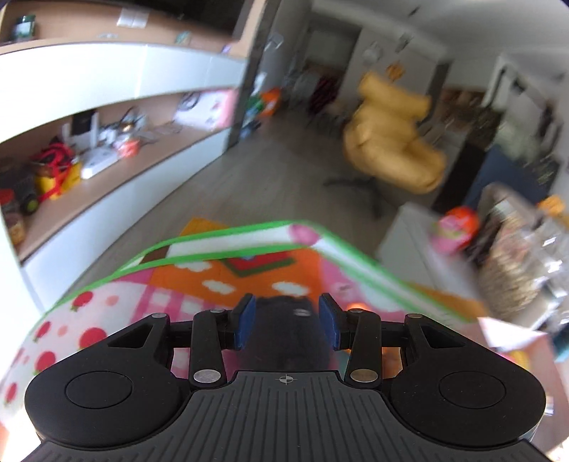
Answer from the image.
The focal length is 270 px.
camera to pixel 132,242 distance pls 3.2 feet
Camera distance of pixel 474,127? 5.8 feet
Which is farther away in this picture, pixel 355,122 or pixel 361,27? pixel 361,27
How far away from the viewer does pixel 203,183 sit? 5.0 feet
